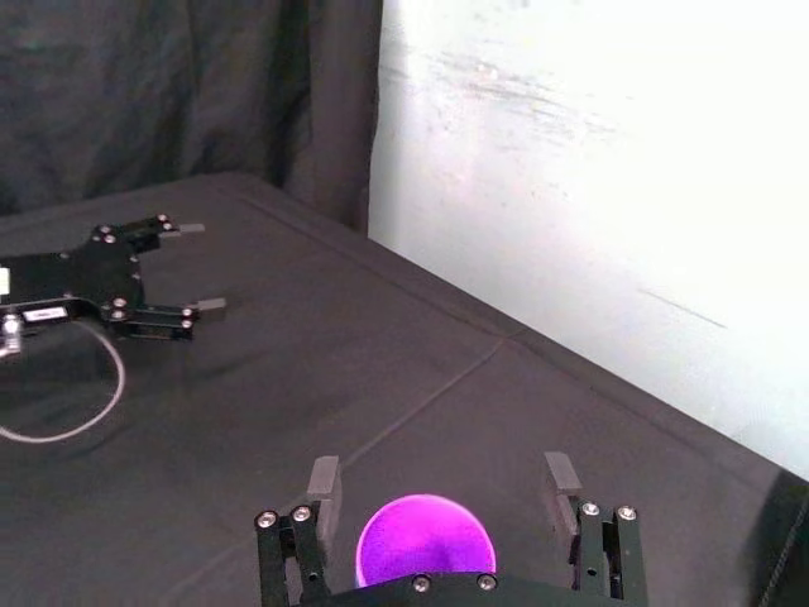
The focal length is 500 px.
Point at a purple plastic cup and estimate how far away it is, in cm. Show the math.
Location: (420, 534)
Edges: (358, 544), (484, 530)
Span in pixels = √((484 - 358)² + (544 - 530)²) = 127 px
Real span ≈ 6.4 cm
Distance from the camera = focal length · real span / span in pixels = 500 · 6.4 / 127 = 25.2 cm
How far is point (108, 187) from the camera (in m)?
0.729
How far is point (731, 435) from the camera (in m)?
0.694
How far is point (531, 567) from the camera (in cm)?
32.4
